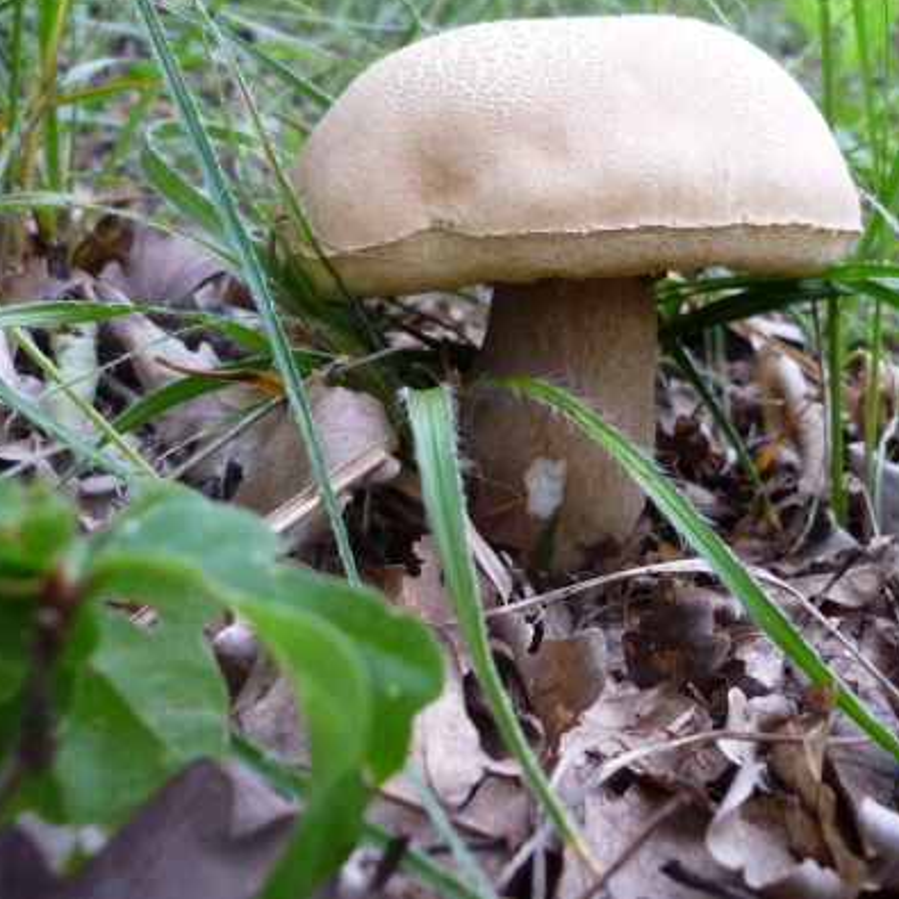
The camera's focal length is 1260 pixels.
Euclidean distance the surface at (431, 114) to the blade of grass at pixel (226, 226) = 6.0 cm
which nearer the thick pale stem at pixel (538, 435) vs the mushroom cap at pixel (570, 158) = the mushroom cap
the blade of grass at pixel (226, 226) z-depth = 22.9 cm
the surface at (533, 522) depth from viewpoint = 31.6 cm
